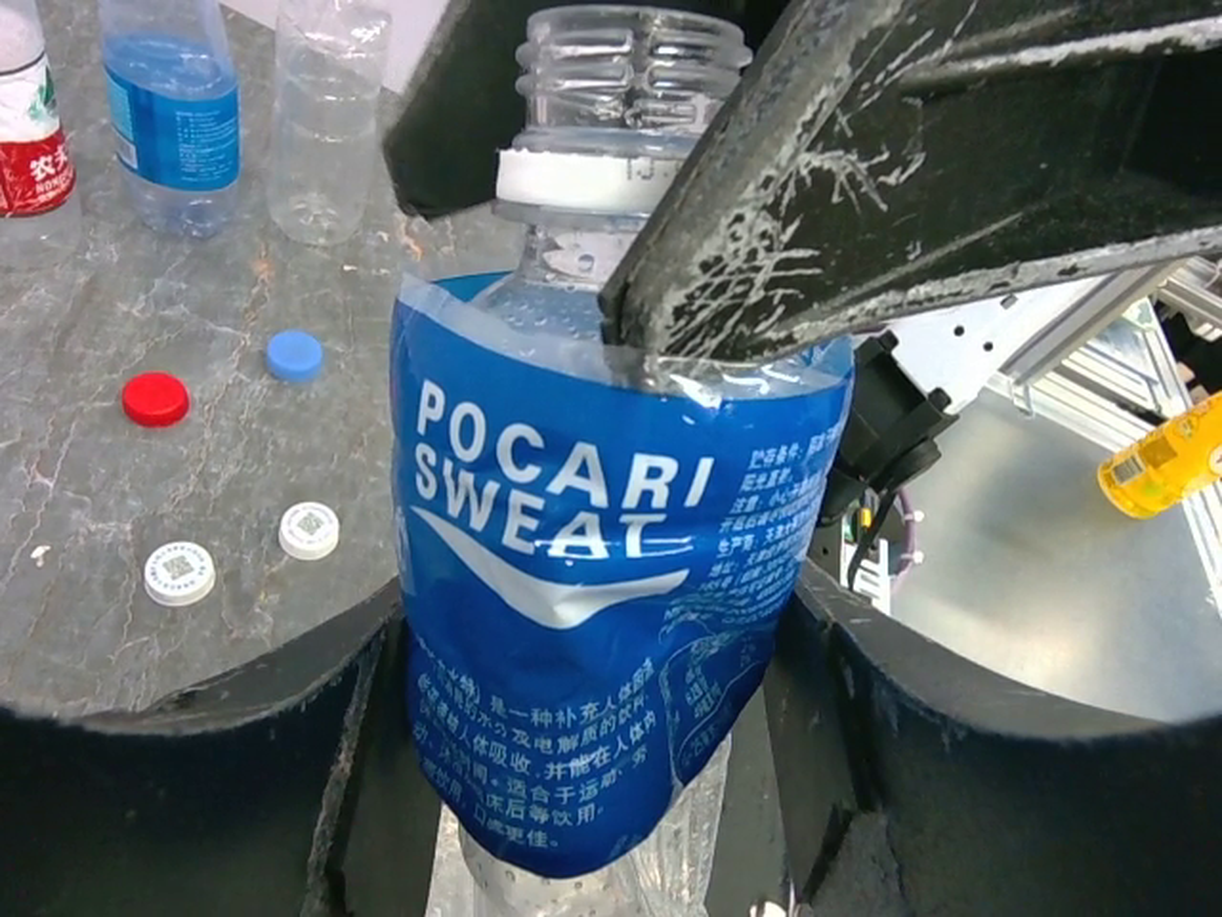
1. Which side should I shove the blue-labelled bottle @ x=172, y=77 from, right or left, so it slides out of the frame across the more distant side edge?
Left.
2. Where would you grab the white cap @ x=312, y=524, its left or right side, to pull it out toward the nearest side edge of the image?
Left.
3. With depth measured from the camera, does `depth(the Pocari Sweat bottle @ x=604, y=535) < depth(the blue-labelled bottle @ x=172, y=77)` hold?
Yes.
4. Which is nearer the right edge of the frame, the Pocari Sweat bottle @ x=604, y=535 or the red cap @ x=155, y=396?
The Pocari Sweat bottle.
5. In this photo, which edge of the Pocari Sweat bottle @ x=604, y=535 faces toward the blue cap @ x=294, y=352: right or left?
Left.
